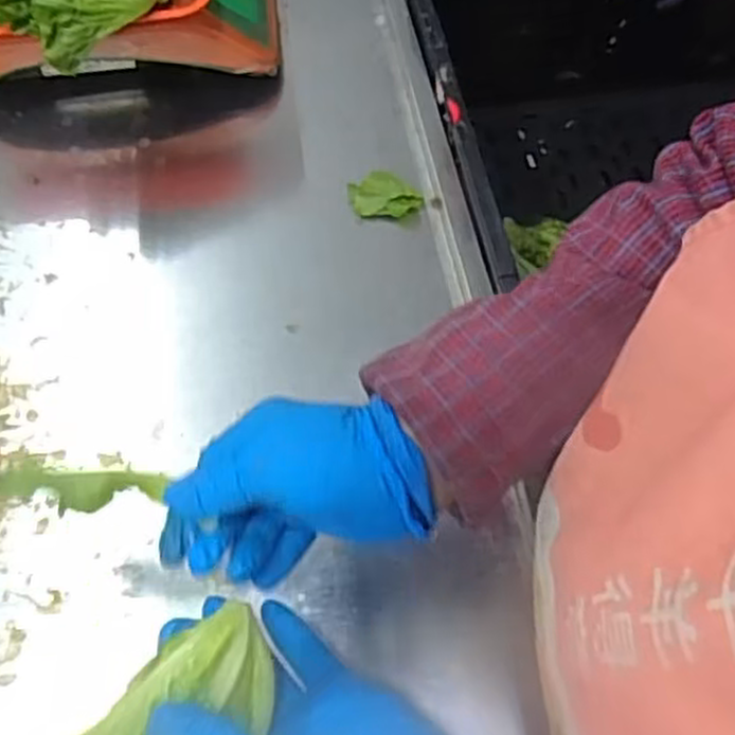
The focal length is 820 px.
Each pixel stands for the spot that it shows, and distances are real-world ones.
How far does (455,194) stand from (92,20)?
1.010 feet

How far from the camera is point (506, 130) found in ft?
3.029

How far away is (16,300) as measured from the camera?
0.626 meters

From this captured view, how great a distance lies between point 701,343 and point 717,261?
0.095 feet

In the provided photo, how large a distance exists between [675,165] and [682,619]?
0.237 metres

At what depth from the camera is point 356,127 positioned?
706 millimetres

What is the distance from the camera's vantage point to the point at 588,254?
39.3cm

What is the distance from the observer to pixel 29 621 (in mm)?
538

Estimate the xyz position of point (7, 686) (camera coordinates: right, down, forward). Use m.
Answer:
(-0.207, 0.176, 0.528)

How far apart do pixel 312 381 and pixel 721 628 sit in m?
0.424

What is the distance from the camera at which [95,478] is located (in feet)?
1.426

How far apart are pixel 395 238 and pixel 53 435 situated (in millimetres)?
292

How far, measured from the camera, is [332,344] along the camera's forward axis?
0.623m

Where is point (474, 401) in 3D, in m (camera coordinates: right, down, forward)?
(0.048, 0.012, 0.371)

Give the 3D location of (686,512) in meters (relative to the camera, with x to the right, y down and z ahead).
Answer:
(0.092, 0.039, 0.247)

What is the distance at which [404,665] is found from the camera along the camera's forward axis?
0.545 meters

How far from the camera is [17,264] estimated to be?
637 mm
